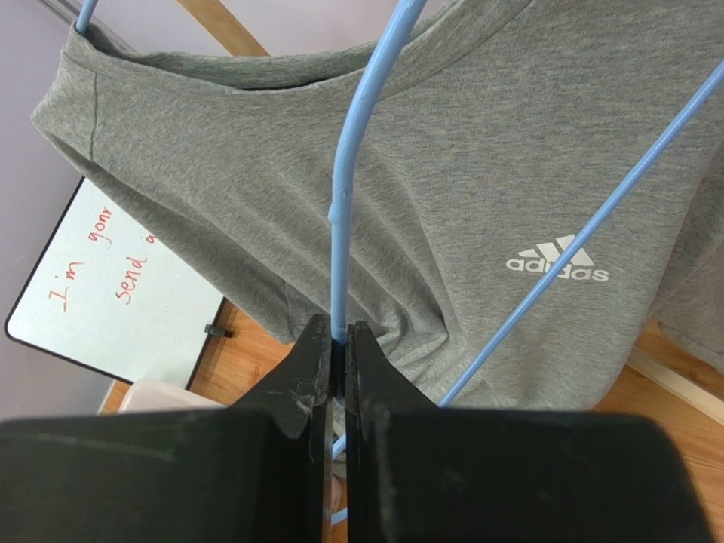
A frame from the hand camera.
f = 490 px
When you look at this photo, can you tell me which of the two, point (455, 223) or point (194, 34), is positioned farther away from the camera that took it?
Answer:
Point (194, 34).
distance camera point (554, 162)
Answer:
Around 21.7 cm.
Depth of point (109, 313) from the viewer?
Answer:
Around 71.6 cm.
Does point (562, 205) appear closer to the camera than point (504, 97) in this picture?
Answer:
No.
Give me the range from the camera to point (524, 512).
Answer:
Around 3.0 cm.
